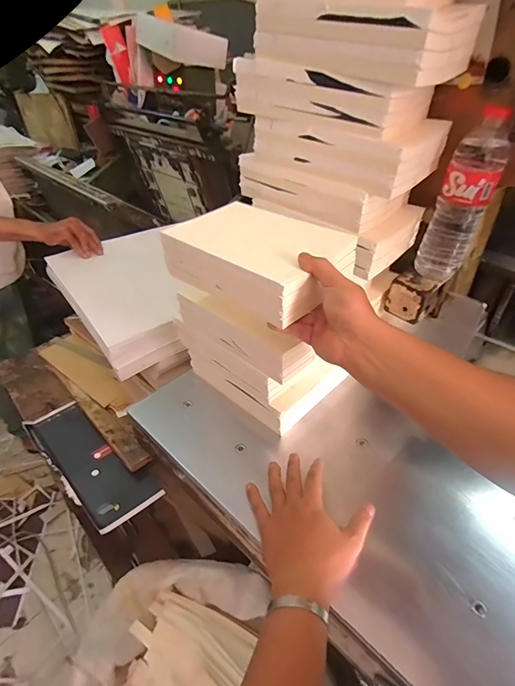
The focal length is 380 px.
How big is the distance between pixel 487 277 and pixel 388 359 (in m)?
0.495

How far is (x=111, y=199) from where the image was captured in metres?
1.072

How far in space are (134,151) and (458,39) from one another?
4.520ft

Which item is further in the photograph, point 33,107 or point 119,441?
point 33,107

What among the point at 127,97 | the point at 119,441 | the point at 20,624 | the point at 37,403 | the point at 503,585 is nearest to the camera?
the point at 503,585

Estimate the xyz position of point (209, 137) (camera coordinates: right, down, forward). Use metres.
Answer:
(-0.146, -0.625, 1.157)

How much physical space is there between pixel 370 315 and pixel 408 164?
204 mm

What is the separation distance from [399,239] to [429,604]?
0.589 m

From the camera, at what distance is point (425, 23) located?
0.354 m

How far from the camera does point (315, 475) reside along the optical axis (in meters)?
0.506

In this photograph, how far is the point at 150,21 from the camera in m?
1.308

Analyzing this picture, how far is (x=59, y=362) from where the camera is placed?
2.745 feet

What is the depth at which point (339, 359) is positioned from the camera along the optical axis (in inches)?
15.42

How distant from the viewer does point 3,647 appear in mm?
998

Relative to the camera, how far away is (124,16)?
4.300 feet

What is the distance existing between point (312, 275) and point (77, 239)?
2.368 ft

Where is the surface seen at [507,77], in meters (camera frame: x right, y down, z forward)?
(0.302, -0.320, 0.457)

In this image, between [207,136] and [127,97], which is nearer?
[207,136]

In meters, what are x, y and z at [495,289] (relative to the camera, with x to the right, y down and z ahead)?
(0.453, -0.102, 0.718)

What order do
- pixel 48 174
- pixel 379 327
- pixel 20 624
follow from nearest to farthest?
pixel 379 327 < pixel 20 624 < pixel 48 174

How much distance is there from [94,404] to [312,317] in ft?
1.722

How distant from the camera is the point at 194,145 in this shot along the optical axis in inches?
48.95

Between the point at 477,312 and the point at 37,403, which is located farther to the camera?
the point at 37,403
